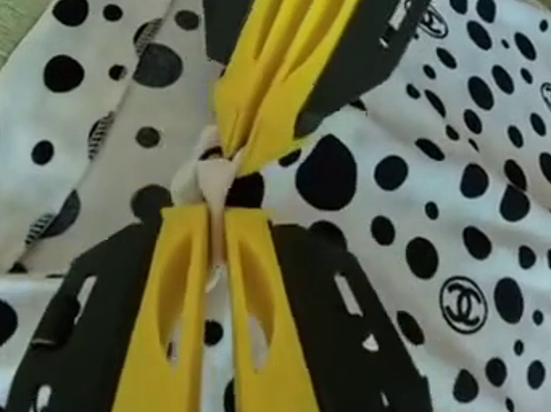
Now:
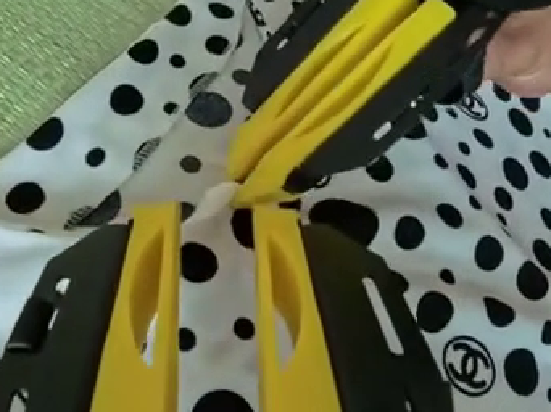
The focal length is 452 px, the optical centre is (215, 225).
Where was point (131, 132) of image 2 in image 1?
[77, 113]
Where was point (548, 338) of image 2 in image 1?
[526, 263]
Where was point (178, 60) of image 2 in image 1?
[113, 11]
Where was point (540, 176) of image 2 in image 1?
[503, 92]
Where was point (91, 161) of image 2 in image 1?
[38, 159]
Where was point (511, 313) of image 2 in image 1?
[489, 245]
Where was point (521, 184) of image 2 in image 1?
[487, 104]
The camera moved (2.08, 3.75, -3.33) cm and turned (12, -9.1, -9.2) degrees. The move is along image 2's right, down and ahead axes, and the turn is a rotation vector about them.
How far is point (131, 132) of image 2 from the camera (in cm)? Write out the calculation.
Match in image 1: (77, 113)
Lens distortion: too large to triangulate
Depth ≈ 24.9 cm
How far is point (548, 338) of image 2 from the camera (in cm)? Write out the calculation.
Match in image 1: (526, 263)
Lens distortion: too large to triangulate
Depth ≈ 24.4 cm
